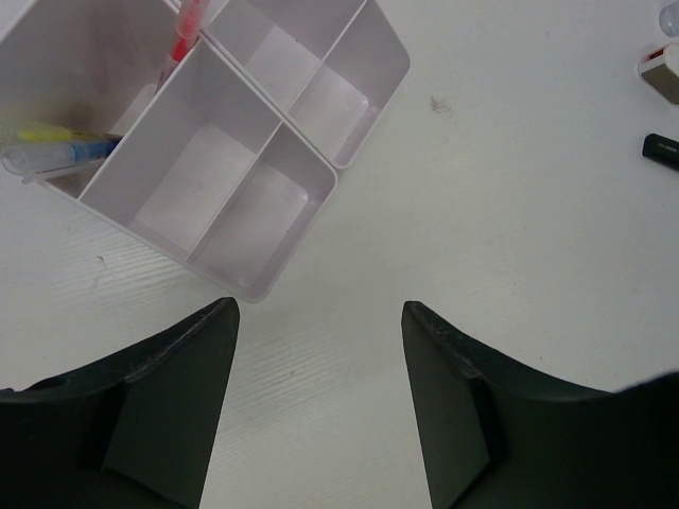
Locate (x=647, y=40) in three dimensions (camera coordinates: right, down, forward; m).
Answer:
(0.319, -0.224, 0.419)

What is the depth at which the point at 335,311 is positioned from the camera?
1.073 feet

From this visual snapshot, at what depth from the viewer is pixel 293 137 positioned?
23.4 cm

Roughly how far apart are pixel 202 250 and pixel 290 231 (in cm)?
6.5

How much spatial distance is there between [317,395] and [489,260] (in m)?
0.188

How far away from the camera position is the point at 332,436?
32.6cm

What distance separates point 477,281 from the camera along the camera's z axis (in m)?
0.363

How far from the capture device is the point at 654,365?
421 mm

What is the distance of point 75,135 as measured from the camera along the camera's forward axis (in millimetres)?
207

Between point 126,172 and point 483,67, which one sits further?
point 483,67

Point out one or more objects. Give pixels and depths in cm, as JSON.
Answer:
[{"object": "white counter", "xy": [499, 191], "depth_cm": 36.9}, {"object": "thin yellow-and-blue pen", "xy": [53, 148], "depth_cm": 16.6}, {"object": "thin red pen", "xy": [186, 27], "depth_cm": 17.5}]

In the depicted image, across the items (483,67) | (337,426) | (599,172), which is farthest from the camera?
(599,172)

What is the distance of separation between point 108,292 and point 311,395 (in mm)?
164

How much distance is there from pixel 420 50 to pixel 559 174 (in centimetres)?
17.4

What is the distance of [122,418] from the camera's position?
0.232 ft

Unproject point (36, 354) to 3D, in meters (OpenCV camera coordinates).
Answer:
(-0.197, 0.062, 0.270)

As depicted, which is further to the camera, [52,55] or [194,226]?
[194,226]

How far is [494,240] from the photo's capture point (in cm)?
36.8
